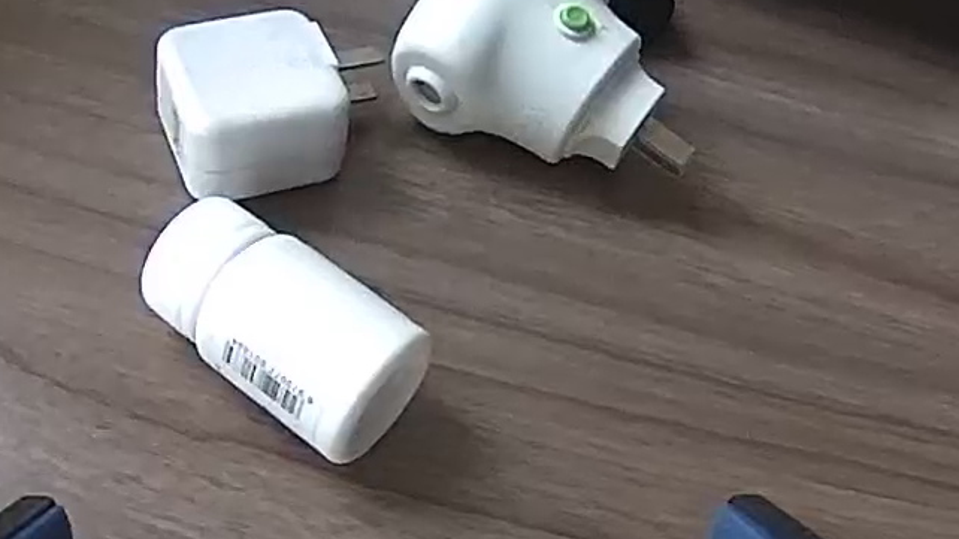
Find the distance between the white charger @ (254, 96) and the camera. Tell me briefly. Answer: It's 26.0cm away.
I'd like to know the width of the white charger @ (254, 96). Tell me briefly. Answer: 4.8cm or so.
